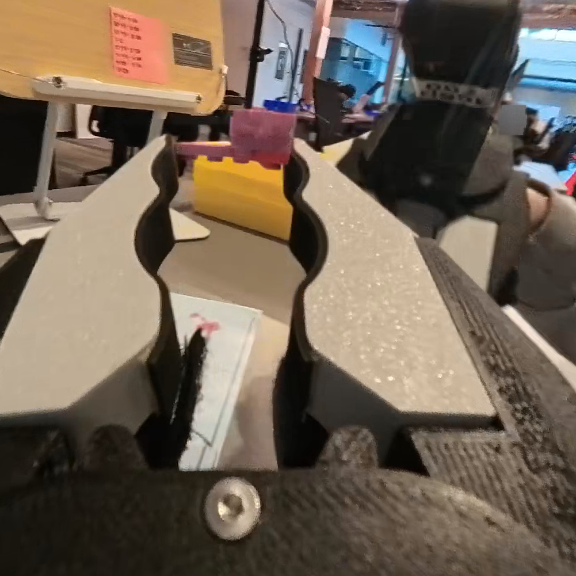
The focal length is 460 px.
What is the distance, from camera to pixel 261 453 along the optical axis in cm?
27.0

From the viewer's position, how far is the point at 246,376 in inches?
12.90

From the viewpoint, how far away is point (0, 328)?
0.073m

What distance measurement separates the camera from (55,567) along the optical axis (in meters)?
0.050

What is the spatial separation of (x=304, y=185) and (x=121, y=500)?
0.076m

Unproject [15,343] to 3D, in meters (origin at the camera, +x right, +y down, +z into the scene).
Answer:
(-0.043, 0.008, 0.071)

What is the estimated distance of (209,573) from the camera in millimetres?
52

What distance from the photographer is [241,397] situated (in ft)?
1.005

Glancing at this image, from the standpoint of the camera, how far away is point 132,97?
46.8cm

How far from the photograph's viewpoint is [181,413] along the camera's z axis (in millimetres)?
276

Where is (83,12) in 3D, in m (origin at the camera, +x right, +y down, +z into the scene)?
(-0.219, -0.291, 0.421)

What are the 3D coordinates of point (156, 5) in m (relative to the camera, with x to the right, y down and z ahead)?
(-0.163, -0.347, 0.496)

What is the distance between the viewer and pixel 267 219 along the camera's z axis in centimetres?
61.8
